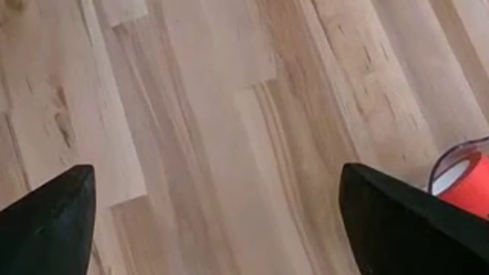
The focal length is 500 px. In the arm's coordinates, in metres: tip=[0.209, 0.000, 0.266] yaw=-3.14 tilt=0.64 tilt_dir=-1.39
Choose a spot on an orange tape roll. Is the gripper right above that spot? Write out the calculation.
Orange tape roll: pixel (469, 187)
Where the gripper would land: (240, 219)
Error right in the picture ≈ 0.146 m
Error up in the picture ≈ 0.019 m
Picture right, in the arm's axes = (cos(yaw), sin(yaw)) = (cos(-3.14), sin(-3.14)) = (-1.000, -0.002)
Picture up, in the arm's axes = (-sin(yaw), cos(yaw)) = (0.002, -1.000)
Move = error right × picture right + error up × picture up = 0.146 × (-1.000, -0.002) + 0.019 × (0.002, -1.000) = (-0.146, -0.019) m
Target = tip + move = (0.209, 0.000) + (-0.146, -0.019) = (0.063, -0.019) m
Length of the move = √((-0.146)² + (-0.019)²) = 0.147 m
Lined up (within 0.02 m)? 0.147 ≥ 0.02, so no
